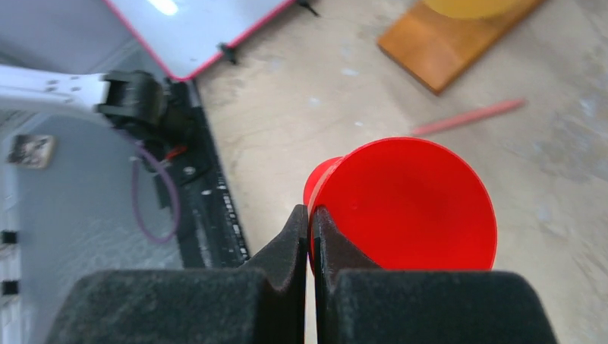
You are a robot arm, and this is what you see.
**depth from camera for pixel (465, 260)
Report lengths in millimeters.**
147 mm

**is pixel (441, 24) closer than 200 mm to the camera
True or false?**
False

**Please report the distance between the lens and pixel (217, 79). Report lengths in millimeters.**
602 mm

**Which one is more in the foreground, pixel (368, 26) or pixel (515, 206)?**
Pixel (515, 206)

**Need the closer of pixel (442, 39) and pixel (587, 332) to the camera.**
Pixel (587, 332)

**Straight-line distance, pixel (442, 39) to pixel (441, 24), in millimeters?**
23 mm

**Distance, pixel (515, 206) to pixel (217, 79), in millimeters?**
506 mm

